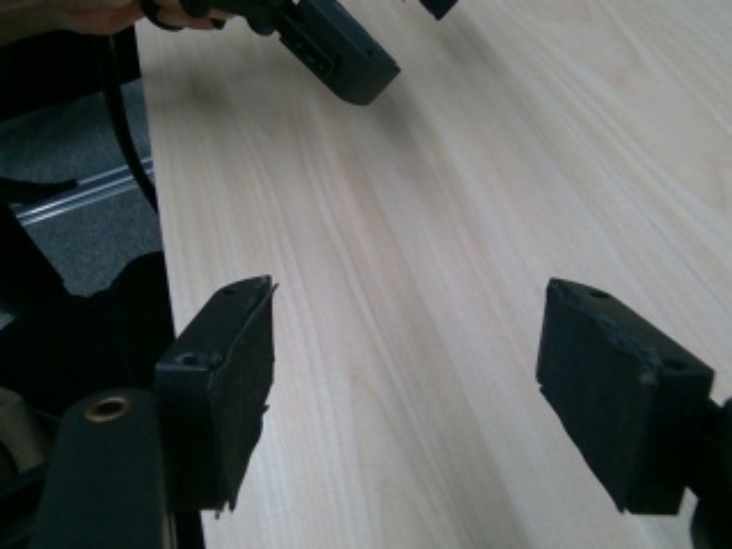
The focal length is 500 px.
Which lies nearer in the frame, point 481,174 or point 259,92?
point 481,174

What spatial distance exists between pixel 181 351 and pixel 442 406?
13.2 centimetres

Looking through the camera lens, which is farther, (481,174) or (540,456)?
(481,174)

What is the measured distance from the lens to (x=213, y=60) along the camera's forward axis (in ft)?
1.002

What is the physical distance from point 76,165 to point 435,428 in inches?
52.85

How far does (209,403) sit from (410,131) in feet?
0.695

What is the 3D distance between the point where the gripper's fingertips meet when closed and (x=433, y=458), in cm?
8.9

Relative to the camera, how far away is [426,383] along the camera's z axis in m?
0.190

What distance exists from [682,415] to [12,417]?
31.0cm

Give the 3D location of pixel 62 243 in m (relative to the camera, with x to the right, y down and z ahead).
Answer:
(-0.698, -0.071, 1.128)

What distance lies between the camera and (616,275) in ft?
0.655

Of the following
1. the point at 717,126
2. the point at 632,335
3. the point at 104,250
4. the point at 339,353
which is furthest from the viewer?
the point at 104,250

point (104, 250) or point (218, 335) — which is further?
point (104, 250)

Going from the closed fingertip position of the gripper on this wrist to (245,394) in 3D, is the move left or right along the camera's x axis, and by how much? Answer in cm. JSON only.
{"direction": "left", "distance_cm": 2.6}

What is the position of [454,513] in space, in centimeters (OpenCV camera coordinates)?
(3.0, 8.1, 16.7)

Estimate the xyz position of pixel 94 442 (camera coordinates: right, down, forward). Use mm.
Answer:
(-33, 20, 60)

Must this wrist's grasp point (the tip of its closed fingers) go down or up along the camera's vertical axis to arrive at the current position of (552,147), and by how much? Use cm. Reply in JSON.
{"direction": "up", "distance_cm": 6.6}

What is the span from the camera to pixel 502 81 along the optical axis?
0.261 meters

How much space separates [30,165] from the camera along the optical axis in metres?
1.267

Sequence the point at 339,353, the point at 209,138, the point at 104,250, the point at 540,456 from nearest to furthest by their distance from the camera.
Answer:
1. the point at 540,456
2. the point at 339,353
3. the point at 209,138
4. the point at 104,250

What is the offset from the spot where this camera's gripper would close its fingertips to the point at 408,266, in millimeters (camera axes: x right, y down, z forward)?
(11, -10, 103)

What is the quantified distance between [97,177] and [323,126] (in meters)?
1.134

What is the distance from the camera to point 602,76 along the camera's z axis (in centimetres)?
25.2

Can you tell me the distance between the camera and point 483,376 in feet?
0.618

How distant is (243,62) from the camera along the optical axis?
0.300 metres

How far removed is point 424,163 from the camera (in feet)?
0.794

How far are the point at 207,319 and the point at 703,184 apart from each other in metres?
0.220
